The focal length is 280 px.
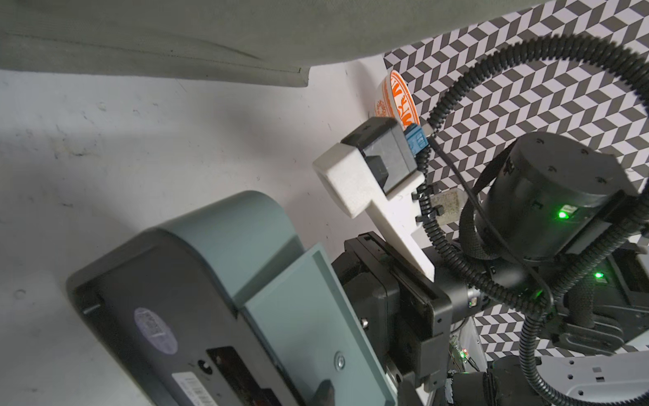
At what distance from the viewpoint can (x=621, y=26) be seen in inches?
18.74

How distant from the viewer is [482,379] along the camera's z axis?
35.7 cm

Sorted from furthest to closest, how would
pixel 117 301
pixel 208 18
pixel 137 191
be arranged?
1. pixel 137 191
2. pixel 208 18
3. pixel 117 301

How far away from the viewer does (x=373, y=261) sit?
172 millimetres

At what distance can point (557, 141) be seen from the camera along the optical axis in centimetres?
15.4

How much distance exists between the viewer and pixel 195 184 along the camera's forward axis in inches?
7.74

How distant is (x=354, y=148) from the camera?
13.9cm

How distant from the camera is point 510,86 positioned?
1.914 ft

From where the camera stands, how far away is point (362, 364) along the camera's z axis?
0.354ft

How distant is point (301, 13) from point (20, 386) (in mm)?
192

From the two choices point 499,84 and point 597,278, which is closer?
point 597,278

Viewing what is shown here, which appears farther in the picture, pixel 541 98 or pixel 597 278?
pixel 541 98

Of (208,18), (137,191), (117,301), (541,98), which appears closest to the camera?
(117,301)

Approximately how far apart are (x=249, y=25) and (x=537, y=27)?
64.1 centimetres

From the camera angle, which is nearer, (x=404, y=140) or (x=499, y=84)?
(x=404, y=140)

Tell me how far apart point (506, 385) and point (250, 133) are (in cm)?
41.2

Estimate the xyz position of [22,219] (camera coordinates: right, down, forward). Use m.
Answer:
(-0.129, 0.007, 0.126)

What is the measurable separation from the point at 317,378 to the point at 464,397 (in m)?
0.39

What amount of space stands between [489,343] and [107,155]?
79.6 cm

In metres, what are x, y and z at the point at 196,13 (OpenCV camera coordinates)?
(-0.060, -0.083, 0.139)

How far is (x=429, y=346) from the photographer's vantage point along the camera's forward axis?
0.15 m

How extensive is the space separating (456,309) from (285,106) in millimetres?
249

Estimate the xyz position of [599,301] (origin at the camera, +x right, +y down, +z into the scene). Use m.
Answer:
(0.184, 0.062, 0.172)
